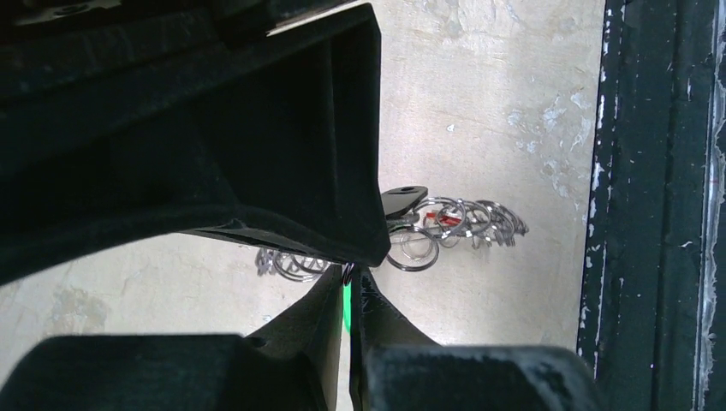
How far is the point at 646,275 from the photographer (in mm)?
224

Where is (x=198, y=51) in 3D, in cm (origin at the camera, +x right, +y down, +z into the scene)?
(-2.4, -2.2, 5.1)

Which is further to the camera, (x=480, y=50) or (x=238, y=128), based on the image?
(x=480, y=50)

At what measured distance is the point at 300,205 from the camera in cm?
9.0

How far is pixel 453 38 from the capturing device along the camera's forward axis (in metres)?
0.286

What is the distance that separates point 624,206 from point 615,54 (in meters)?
0.105

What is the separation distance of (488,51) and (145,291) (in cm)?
36.5

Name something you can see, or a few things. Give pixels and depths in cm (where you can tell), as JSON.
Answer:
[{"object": "black tag", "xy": [402, 198]}, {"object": "black rail", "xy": [659, 205], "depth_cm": 22.7}]

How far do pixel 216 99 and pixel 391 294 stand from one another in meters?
0.227

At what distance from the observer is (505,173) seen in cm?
26.1

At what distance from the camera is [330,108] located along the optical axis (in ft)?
0.289

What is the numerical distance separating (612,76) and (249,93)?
0.264 metres

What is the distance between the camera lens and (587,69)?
0.254 m

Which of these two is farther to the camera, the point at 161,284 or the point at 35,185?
the point at 161,284

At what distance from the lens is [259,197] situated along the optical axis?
7.8 cm

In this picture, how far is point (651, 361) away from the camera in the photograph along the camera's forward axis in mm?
217

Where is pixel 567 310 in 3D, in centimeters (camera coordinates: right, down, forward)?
(12.9, 6.6, 23.8)

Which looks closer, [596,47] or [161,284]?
[596,47]
